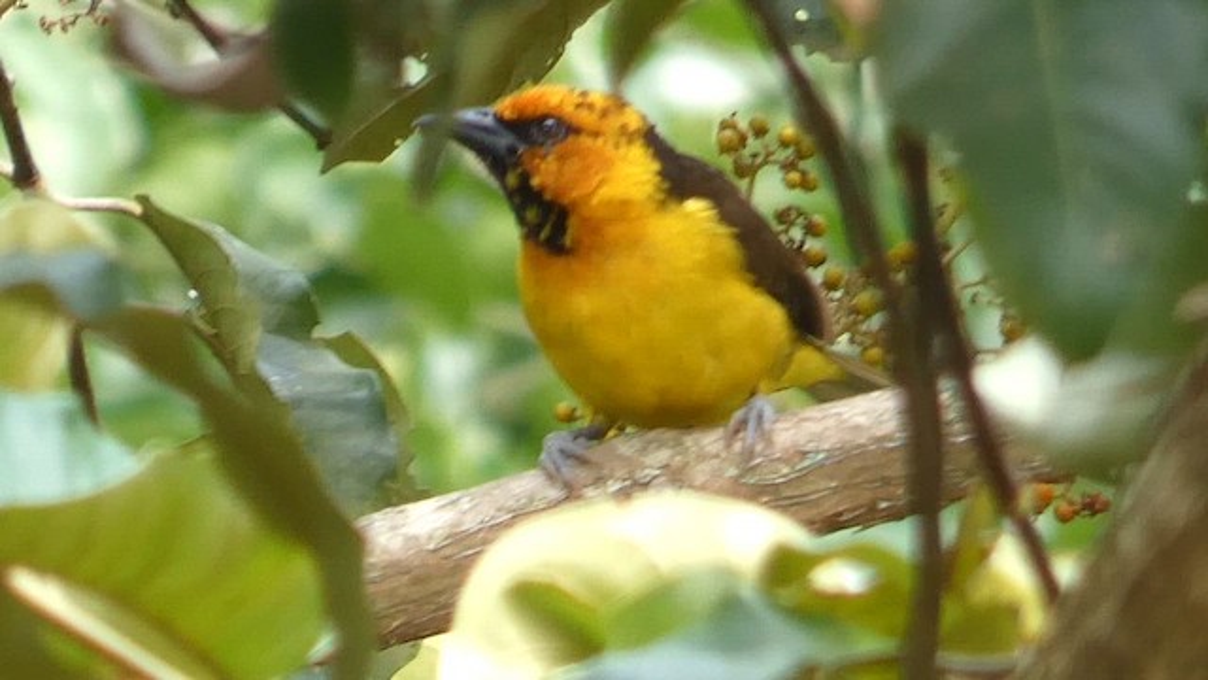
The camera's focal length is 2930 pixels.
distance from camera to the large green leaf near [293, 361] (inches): 20.2
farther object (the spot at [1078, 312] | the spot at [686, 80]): spot at [686, 80]
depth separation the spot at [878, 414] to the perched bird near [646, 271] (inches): 4.3
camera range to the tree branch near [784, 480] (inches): 22.0
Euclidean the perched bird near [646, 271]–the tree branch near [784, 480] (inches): 4.6
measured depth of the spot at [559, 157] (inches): 27.8
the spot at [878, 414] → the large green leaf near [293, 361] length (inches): 4.6
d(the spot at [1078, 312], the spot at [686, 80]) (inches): 22.7
